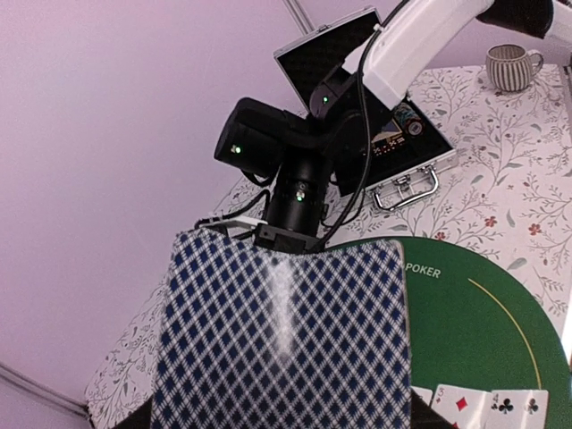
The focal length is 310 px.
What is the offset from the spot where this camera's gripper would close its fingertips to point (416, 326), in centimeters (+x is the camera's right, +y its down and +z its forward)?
(15.1, 8.0, 21.3)

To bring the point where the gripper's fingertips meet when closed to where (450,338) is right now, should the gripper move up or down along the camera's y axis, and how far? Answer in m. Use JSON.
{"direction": "down", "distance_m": 0.086}

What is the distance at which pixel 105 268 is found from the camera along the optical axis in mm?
554

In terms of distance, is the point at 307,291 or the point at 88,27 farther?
the point at 88,27

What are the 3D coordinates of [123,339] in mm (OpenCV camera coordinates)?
(-350, 282, 565)

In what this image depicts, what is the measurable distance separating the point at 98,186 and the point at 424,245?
1.913ft

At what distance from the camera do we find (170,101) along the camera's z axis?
610 mm

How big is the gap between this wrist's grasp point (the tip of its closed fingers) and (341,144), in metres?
0.223

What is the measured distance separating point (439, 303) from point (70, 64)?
0.726 m

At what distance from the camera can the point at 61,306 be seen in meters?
0.486

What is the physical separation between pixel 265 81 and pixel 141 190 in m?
0.443

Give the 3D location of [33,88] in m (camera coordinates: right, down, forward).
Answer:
(-0.470, -0.229, 0.406)

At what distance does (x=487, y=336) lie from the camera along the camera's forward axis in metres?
0.252

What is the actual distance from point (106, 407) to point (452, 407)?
0.594 m

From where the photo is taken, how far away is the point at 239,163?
0.290 metres

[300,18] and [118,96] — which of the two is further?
[300,18]

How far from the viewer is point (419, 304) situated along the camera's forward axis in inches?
12.67

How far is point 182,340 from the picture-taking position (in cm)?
6.0

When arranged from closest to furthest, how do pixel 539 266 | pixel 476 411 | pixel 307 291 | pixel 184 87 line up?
pixel 307 291 → pixel 476 411 → pixel 539 266 → pixel 184 87

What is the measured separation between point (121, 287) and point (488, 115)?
2.670 ft

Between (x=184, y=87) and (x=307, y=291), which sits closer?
(x=307, y=291)

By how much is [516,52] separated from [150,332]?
93.1 cm

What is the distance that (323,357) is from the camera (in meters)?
0.063

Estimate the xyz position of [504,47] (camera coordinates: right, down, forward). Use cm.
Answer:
(45.4, -33.5, 44.9)

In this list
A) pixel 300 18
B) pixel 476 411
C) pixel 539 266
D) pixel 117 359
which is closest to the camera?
pixel 476 411

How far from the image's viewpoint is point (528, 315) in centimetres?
23.7

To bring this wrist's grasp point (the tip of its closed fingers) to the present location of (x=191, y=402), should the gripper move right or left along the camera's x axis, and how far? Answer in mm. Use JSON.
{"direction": "left", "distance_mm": 20}
